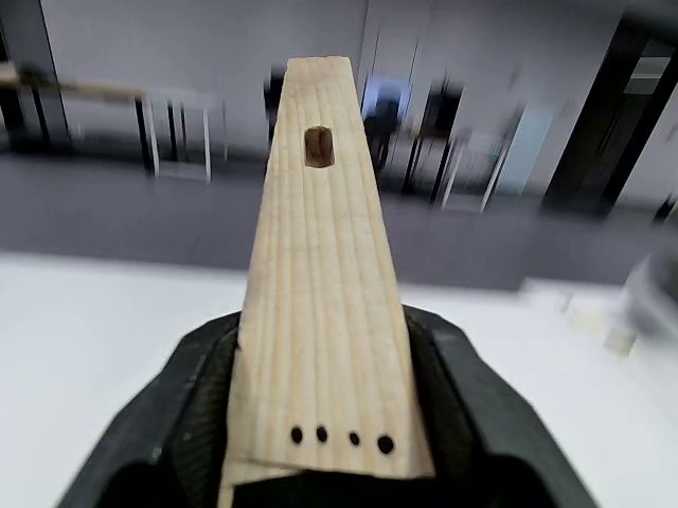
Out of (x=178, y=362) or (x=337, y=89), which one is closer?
(x=178, y=362)

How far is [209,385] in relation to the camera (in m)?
0.066

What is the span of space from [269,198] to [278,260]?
0.025 m

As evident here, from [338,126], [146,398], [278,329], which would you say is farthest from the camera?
[338,126]

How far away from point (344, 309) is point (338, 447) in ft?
0.104

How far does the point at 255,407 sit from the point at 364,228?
58 millimetres

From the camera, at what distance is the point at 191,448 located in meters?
0.058

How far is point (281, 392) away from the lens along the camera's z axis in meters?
0.073

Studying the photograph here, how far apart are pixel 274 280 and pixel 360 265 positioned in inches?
0.96

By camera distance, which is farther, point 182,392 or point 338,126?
point 338,126

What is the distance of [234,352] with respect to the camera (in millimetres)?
79

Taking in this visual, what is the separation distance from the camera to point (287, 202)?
104 mm

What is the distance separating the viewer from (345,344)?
78 mm

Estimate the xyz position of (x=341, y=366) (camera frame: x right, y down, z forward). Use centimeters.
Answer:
(0.1, 2.1, 7.6)

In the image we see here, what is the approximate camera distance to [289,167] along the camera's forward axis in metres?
0.113

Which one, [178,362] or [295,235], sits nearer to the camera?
[178,362]

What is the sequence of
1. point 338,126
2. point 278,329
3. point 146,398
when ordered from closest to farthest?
1. point 146,398
2. point 278,329
3. point 338,126

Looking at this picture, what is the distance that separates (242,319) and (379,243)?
0.044 m

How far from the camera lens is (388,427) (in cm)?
6.8

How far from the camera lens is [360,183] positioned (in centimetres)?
10.8

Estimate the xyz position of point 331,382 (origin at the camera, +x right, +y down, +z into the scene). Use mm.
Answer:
(-1, 24, 74)

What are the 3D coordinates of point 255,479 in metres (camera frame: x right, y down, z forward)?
(-0.017, 0.041, 0.066)
